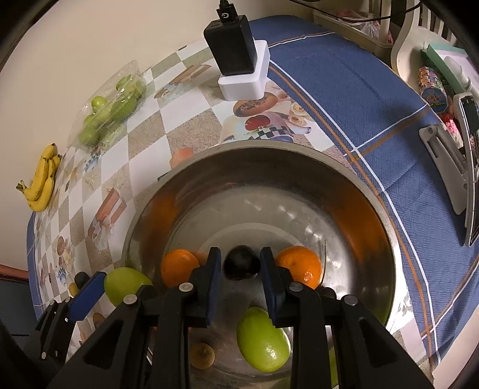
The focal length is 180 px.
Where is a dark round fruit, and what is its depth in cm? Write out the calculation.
Pixel: (242, 263)
Edges: (237, 245), (244, 279)
Size in the image = sqrt((244 - 237)^2 + (279 - 245)^2) = 35 px
Actual size ≈ 2.4 cm
Distance = focal length * actual size / size in the image = 180 * 2.4 / 35 = 12.3 cm
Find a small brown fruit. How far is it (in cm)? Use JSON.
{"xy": [202, 356], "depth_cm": 11.6}
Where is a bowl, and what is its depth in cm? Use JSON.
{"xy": [269, 153], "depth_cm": 13.5}
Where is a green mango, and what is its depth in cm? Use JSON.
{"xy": [263, 339], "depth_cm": 9.9}
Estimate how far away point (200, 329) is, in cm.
14.1
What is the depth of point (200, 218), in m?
0.165
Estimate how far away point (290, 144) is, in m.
0.129
